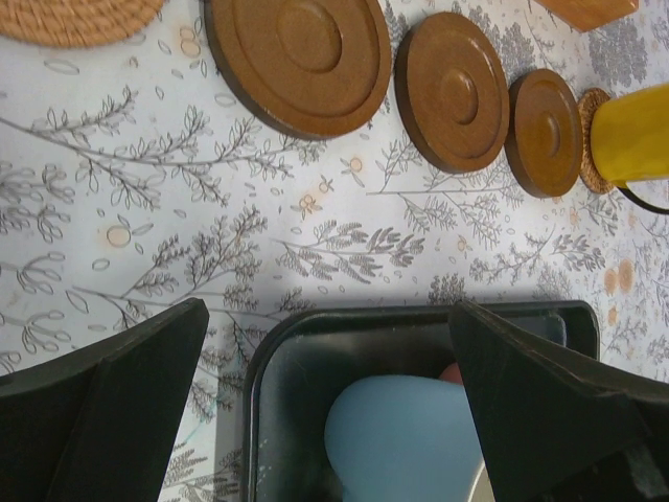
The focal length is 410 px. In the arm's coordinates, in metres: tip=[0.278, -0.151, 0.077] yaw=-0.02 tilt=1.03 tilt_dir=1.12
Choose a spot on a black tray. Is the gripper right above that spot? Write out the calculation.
Black tray: at (319, 350)
Where the gripper would land: (251, 295)
Error right in the picture ~ 0.040 m
Error up in the picture ~ -0.032 m
Picture right, in the arm's axes = (cos(yaw), sin(yaw)) = (cos(-0.02), sin(-0.02)) = (1.000, -0.020)
Picture up, in the arm's axes = (-sin(yaw), cos(yaw)) = (0.020, 1.000)
Move = error right * picture right + error up * picture up = 0.040 * (1.000, -0.020) + (-0.032) * (0.020, 1.000) = (0.039, -0.033) m
New position = tip + move = (0.278, -0.151) + (0.039, -0.033) = (0.317, -0.184) m
Distance to move = sqrt(0.039**2 + (-0.033)**2) = 0.051 m
Lined up (within 0.02 m)? 0.051 >= 0.02, so no
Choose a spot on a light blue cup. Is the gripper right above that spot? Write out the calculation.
Light blue cup: at (400, 433)
Where the gripper would land: (251, 295)
Error right in the picture ~ 0.043 m
Error up in the picture ~ -0.058 m
Picture right, in the arm's axes = (cos(yaw), sin(yaw)) = (cos(-0.02), sin(-0.02)) = (1.000, -0.020)
Picture up, in the arm's axes = (-sin(yaw), cos(yaw)) = (0.020, 1.000)
Move = error right * picture right + error up * picture up = 0.043 * (1.000, -0.020) + (-0.058) * (0.020, 1.000) = (0.042, -0.059) m
New position = tip + move = (0.278, -0.151) + (0.042, -0.059) = (0.320, -0.210) m
Distance to move = sqrt(0.042**2 + (-0.059)**2) = 0.072 m
Lined up (within 0.02 m)? 0.072 >= 0.02, so no
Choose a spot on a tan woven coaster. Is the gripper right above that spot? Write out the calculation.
Tan woven coaster: at (56, 23)
Where the gripper would land: (251, 295)
Error right in the picture ~ -0.083 m
Error up in the picture ~ 0.107 m
Picture right, in the arm's axes = (cos(yaw), sin(yaw)) = (cos(-0.02), sin(-0.02)) = (1.000, -0.020)
Picture up, in the arm's axes = (-sin(yaw), cos(yaw)) = (0.020, 1.000)
Move = error right * picture right + error up * picture up = -0.083 * (1.000, -0.020) + 0.107 * (0.020, 1.000) = (-0.081, 0.109) m
New position = tip + move = (0.278, -0.151) + (-0.081, 0.109) = (0.197, -0.042) m
Distance to move = sqrt((-0.081)**2 + 0.109**2) = 0.136 m
Lined up (within 0.02 m)? 0.136 >= 0.02, so no
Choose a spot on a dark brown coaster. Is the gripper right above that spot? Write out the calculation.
Dark brown coaster: at (545, 141)
Where the gripper would land: (251, 295)
Error right in the picture ~ 0.262 m
Error up in the picture ~ 0.122 m
Picture right, in the arm's axes = (cos(yaw), sin(yaw)) = (cos(-0.02), sin(-0.02)) = (1.000, -0.020)
Picture up, in the arm's axes = (-sin(yaw), cos(yaw)) = (0.020, 1.000)
Move = error right * picture right + error up * picture up = 0.262 * (1.000, -0.020) + 0.122 * (0.020, 1.000) = (0.264, 0.117) m
New position = tip + move = (0.278, -0.151) + (0.264, 0.117) = (0.542, -0.034) m
Distance to move = sqrt(0.264**2 + 0.117**2) = 0.289 m
Lined up (within 0.02 m)? 0.289 >= 0.02, so no
